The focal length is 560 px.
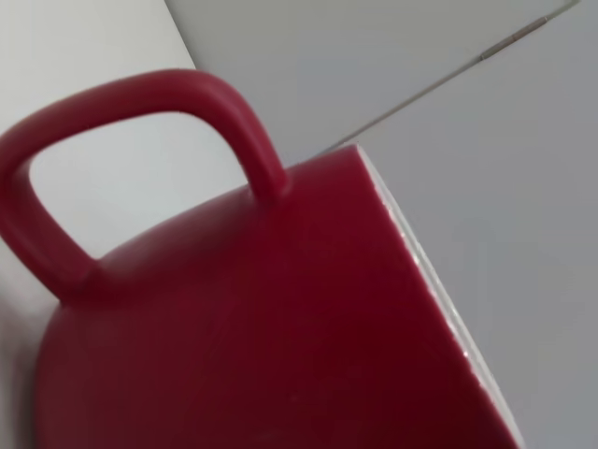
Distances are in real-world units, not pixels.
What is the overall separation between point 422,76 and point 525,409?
224mm

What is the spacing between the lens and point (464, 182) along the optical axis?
0.371 meters

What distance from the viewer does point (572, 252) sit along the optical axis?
346 millimetres

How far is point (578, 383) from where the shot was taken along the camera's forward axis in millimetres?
333

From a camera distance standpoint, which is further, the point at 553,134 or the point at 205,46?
the point at 205,46

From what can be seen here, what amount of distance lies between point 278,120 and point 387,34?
97mm

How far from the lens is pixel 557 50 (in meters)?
0.379

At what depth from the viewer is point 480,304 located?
0.356m

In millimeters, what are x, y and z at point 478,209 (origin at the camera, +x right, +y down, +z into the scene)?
(112, -11, 366)

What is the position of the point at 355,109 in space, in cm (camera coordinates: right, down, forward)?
(3.5, -8.2, 39.8)

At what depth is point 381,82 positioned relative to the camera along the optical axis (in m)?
0.396

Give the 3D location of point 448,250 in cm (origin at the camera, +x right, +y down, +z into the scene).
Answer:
(9.3, 1.6, 36.7)

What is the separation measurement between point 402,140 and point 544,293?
13.3cm

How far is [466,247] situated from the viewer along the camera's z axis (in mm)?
364

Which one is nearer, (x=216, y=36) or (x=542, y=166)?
(x=542, y=166)

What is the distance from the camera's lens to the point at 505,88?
38.0cm

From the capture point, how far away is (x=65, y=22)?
0.706ft

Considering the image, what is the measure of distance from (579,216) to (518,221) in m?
0.035

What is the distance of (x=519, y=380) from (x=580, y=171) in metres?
0.134

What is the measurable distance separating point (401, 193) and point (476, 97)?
0.081 m
